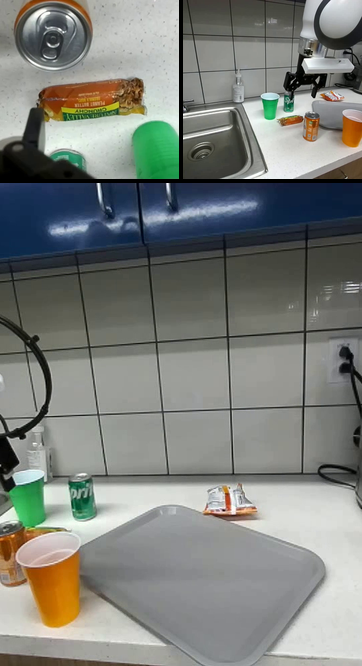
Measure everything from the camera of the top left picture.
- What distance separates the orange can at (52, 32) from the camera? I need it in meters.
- 0.199m.
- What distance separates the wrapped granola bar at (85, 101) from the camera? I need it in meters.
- 0.330m.
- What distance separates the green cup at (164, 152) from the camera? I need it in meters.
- 0.335m.
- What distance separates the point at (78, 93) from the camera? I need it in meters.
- 0.330m.
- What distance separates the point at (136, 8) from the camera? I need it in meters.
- 0.301m.
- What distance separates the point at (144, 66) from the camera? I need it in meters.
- 0.341m.
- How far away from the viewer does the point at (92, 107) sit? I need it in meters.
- 0.334m.
